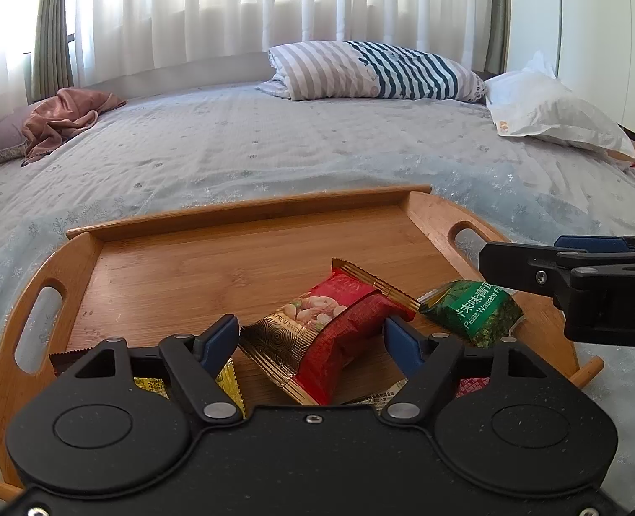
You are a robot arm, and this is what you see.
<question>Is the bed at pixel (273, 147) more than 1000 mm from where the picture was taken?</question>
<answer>No</answer>
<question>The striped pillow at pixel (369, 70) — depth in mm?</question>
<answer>928 mm</answer>
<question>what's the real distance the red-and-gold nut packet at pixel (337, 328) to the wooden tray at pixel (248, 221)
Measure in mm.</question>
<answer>170 mm</answer>
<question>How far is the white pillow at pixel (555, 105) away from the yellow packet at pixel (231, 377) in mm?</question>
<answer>987 mm</answer>
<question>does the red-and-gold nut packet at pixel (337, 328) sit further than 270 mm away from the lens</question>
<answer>No</answer>
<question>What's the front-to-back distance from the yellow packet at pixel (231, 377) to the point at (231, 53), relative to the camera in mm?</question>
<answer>1022 mm</answer>
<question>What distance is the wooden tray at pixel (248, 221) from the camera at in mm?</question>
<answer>276 mm</answer>
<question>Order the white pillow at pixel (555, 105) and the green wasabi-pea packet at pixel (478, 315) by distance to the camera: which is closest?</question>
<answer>The green wasabi-pea packet</answer>
